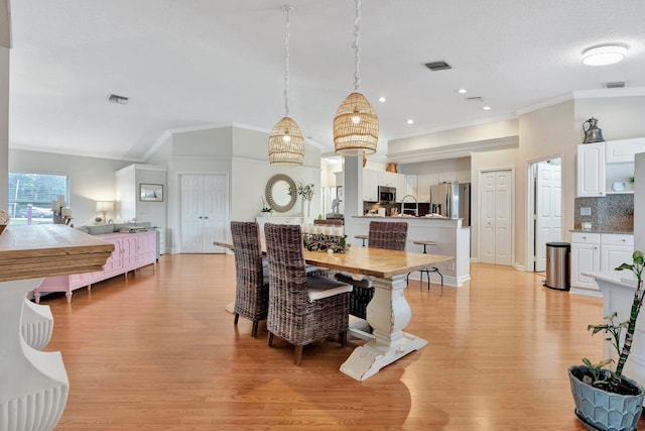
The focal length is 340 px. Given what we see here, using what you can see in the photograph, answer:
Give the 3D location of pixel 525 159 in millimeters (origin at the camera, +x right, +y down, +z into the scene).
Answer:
(3563, -973, 5895)

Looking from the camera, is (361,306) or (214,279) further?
(214,279)

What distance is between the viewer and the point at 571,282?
467 centimetres

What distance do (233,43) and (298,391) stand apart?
12.6 feet

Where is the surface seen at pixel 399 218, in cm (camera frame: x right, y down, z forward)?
(128, 5, 557)

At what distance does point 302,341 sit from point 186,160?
6732 millimetres

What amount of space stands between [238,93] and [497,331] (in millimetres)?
5343

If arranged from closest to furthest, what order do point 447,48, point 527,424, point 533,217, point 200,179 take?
point 527,424 → point 447,48 → point 533,217 → point 200,179

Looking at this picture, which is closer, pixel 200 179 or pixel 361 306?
pixel 361 306

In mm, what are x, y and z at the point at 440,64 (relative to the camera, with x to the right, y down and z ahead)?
(1513, -1932, 4293)

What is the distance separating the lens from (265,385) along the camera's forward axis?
2195 mm

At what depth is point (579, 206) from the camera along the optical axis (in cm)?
489

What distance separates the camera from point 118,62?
15.6ft

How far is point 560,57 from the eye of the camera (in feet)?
13.0

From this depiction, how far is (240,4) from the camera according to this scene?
3215mm

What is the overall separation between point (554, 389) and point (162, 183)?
28.2 ft

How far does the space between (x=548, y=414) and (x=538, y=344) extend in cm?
110

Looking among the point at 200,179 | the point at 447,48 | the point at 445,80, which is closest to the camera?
the point at 447,48

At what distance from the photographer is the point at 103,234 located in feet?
16.5

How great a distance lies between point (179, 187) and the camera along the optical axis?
26.2 ft

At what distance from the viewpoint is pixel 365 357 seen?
2.42 meters

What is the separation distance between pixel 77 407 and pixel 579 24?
5.15 m
